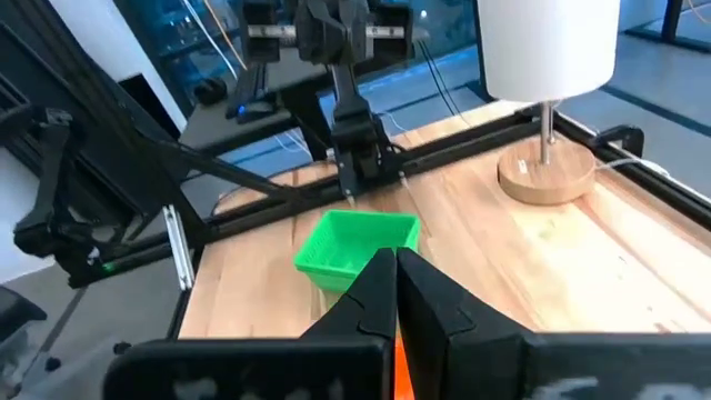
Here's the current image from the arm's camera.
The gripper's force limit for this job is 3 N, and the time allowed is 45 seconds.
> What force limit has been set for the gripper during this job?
3 N
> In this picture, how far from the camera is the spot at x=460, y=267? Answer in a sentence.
In camera coordinates, the spot at x=460, y=267 has a depth of 506 mm.
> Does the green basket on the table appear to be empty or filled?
The green basket appears to be empty.
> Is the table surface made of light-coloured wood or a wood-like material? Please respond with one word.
Yes
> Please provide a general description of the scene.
The photograph shows a wooden work table with a green basket and a lamp that has a white shade and a round wooden base. A black frame and black robotic equipment stand along the far side of the table, and a black gripper appears in the foreground. Grey flooring and glass panels are visible in the background.
